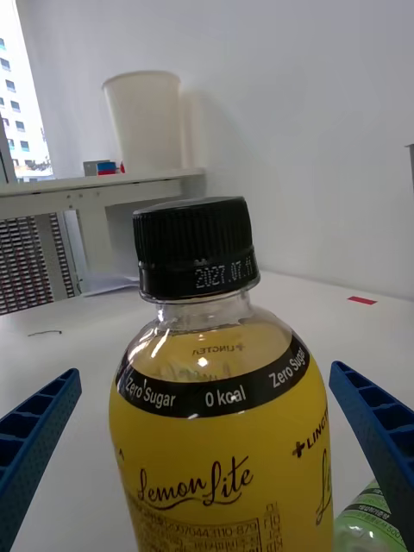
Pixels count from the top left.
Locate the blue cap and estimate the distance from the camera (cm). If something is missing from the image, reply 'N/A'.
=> N/A
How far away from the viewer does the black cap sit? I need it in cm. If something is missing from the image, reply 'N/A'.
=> 7.6
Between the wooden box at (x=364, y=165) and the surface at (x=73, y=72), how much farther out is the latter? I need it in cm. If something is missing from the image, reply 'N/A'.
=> N/A
